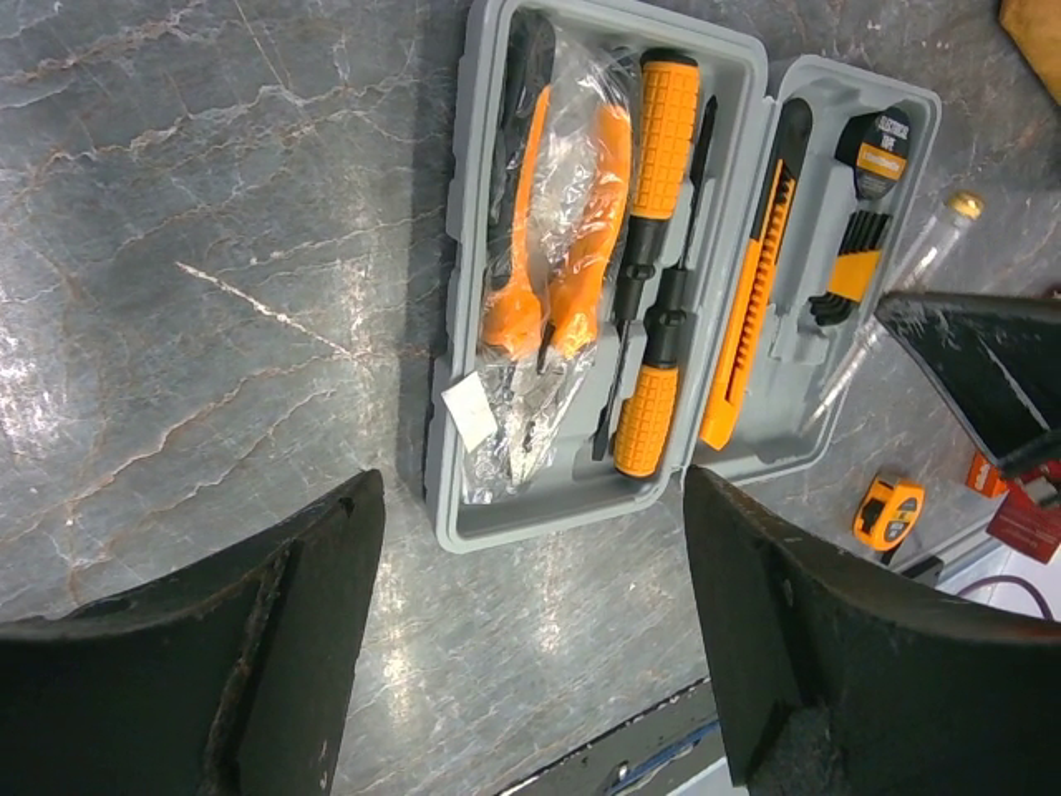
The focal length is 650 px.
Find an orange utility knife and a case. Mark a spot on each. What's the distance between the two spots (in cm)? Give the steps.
Orange utility knife: at (793, 125), depth ≈ 26.3 cm
Case: at (581, 490), depth ≈ 29.7 cm
Gap across the image ≈ 17.5 cm
Depth gap = 29.7 − 26.3 = 3.4 cm
Distance = √(gap across the image² + depth gap²) = √(17.5² + 3.4²) = 17.8 cm
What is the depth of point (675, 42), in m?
0.218
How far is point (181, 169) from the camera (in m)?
0.176
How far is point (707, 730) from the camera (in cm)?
50.1
